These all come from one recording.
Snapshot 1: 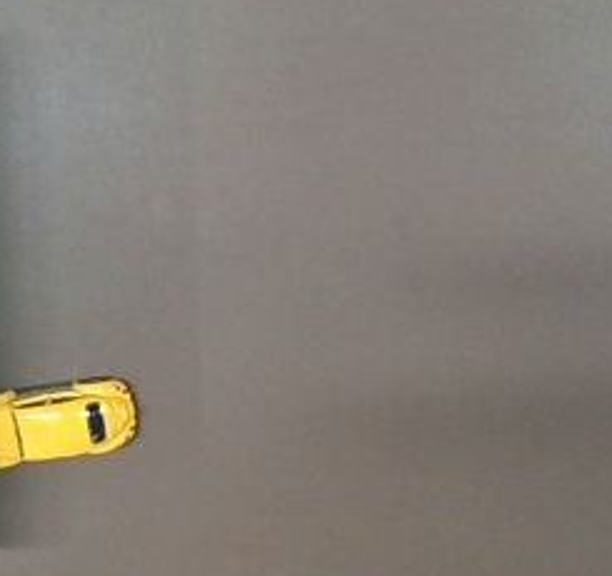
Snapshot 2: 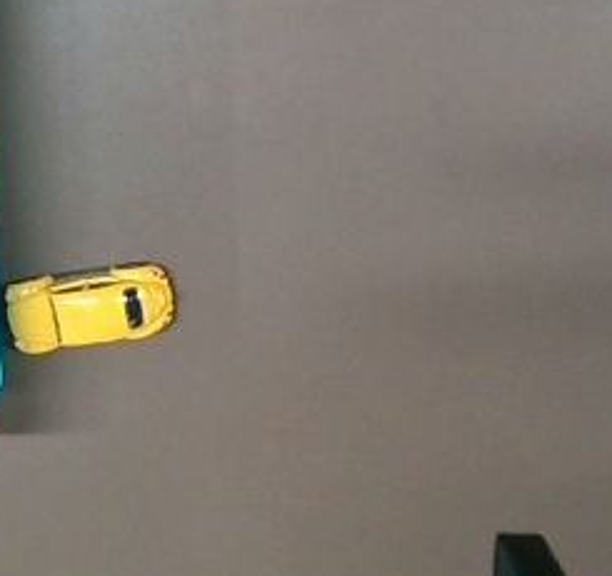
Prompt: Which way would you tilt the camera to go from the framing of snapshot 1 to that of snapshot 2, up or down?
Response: down

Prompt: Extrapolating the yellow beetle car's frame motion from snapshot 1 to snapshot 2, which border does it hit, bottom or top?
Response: top

